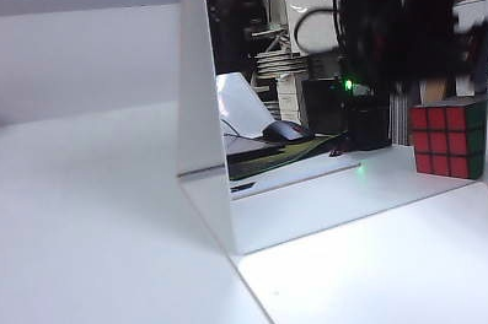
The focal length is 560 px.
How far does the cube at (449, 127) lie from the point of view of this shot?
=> Around 385 mm.
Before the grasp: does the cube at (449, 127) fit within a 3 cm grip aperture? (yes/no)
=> no
